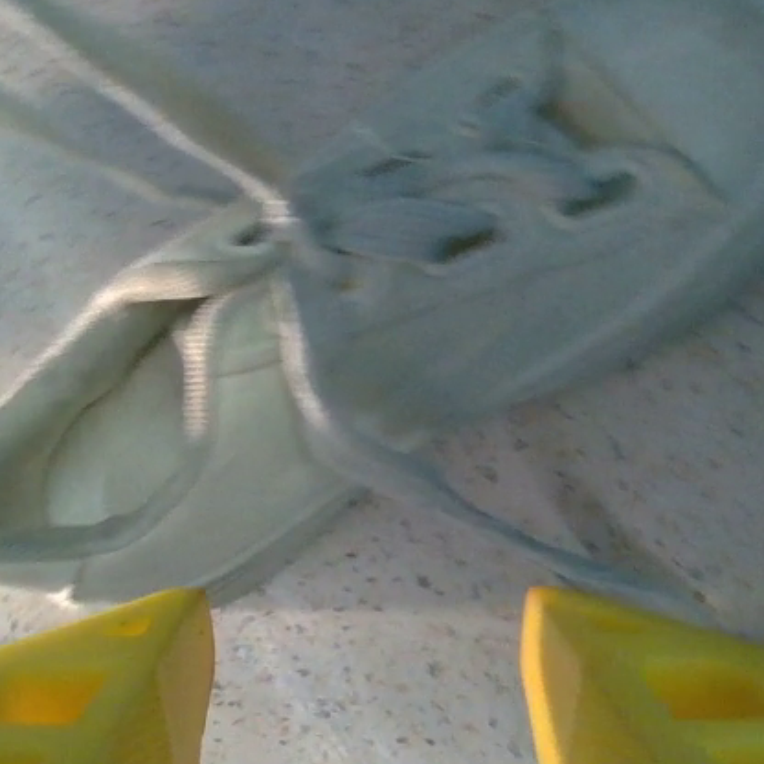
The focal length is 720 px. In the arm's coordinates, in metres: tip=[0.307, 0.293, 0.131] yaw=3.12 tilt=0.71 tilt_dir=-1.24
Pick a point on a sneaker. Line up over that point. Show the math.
Sneaker: at (500, 259)
Going straight down, the gripper lands at: (485, 556)
Offset right in the image: about 0.015 m
Offset up in the image: about 0.066 m
Image right, in the arm's axes = (cos(yaw), sin(yaw)) = (cos(3.12), sin(3.12)) = (-1.000, 0.022)
Image up, in the arm's axes = (-sin(yaw), cos(yaw)) = (-0.022, -1.000)
Move = offset right * image right + offset up * image up = 0.015 * (-1.000, 0.022) + 0.066 * (-0.022, -1.000) = (-0.016, -0.066) m
Target = tip + move = (0.307, 0.293) + (-0.016, -0.066) = (0.291, 0.227) m
Length of the move = sqrt((-0.016)^2 + (-0.066)^2) = 0.068 m
Lined up already (within 0.02 m)? 0.068 >= 0.02, so no
